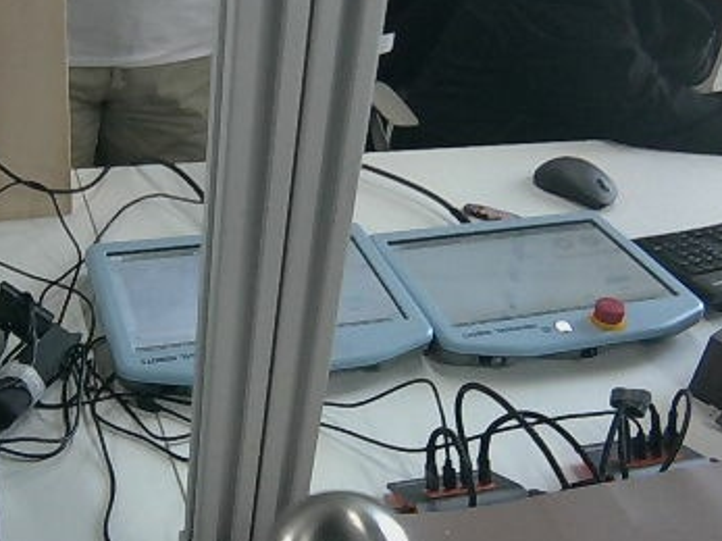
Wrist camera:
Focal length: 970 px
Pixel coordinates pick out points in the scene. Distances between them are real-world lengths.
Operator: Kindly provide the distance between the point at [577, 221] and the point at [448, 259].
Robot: They're about 0.209 m apart.
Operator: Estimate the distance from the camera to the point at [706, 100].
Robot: The depth is 1.504 m.
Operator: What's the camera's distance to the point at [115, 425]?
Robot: About 0.808 m from the camera.
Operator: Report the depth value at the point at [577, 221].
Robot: 1.216 m from the camera.
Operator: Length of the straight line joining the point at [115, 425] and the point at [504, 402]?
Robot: ~0.342 m
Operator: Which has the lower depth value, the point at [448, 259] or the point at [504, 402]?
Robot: The point at [504, 402].
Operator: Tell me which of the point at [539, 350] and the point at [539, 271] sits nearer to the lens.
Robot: The point at [539, 350] is closer.
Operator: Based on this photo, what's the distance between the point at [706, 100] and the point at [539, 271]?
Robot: Around 0.570 m.
